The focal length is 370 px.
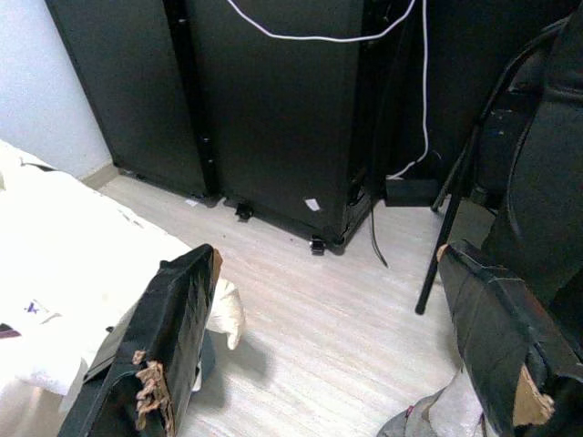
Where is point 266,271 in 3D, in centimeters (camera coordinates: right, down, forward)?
(-7.1, 16.9, 106.4)

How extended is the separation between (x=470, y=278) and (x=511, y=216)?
49.6 centimetres

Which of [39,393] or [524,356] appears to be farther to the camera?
[39,393]

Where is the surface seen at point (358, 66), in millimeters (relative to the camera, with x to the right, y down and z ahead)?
(129, -281, 710)

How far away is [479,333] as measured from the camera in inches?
3.32

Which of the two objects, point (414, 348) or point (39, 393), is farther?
point (414, 348)

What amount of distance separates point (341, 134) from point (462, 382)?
0.58 m

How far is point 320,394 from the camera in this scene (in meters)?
0.82

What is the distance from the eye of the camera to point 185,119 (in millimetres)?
1015

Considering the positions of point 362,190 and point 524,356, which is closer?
point 524,356

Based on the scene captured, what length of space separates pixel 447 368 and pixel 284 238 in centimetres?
56.2

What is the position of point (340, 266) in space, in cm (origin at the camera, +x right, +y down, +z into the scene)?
(14.2, 15.5, 108.0)

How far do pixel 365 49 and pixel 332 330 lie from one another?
2.130 ft

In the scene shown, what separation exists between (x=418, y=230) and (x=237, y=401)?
0.73 m

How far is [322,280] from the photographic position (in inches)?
41.08

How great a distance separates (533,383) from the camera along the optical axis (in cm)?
6.6

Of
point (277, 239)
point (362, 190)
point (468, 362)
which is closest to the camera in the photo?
point (468, 362)

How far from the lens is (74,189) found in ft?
1.69

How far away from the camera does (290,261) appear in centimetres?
109.2

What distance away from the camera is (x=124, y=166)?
4.338 feet

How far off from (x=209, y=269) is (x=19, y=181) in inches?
22.03

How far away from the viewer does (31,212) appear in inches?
18.64

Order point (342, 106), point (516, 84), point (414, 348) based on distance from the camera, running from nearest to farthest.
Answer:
point (516, 84) → point (342, 106) → point (414, 348)
